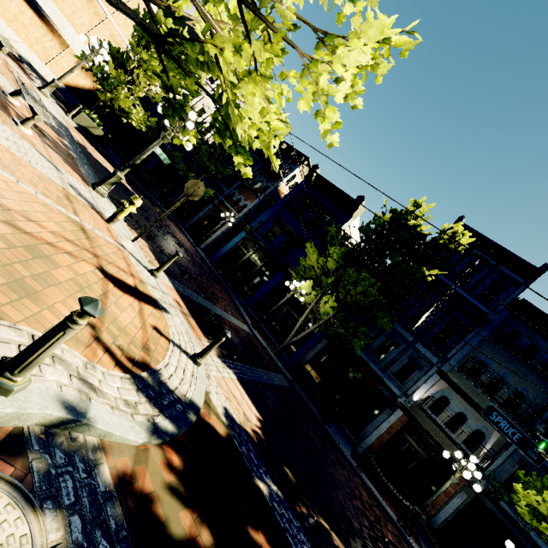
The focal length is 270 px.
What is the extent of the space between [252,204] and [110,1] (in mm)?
21869

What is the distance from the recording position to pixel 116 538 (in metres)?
2.02

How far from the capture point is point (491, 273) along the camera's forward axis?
52.8 feet

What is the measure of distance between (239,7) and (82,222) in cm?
512

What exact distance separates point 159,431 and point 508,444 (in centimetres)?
1695

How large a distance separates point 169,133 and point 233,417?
7.80 m

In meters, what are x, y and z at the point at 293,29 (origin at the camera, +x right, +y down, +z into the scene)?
(0.14, -1.75, 1.96)

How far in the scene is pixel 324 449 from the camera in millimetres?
9180

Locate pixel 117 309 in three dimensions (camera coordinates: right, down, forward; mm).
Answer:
(-2455, 558, 4305)

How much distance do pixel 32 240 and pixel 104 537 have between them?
3.47 meters

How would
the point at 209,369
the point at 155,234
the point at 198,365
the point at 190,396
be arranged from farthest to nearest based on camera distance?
1. the point at 155,234
2. the point at 209,369
3. the point at 198,365
4. the point at 190,396

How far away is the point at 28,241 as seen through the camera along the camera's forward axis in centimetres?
352

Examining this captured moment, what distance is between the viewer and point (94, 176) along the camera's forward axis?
902 cm

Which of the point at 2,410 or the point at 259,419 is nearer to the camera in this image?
the point at 2,410

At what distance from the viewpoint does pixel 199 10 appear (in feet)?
6.29

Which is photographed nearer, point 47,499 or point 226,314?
point 47,499

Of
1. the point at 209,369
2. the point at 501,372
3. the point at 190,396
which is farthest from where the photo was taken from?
the point at 501,372

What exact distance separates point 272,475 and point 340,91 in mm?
5636

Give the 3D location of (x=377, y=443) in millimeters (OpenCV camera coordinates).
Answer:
(5395, 8843, 14328)

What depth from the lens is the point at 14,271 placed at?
2.92m

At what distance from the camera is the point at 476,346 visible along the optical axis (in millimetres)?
15094

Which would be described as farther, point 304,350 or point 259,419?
point 304,350

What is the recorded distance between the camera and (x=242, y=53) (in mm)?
2023
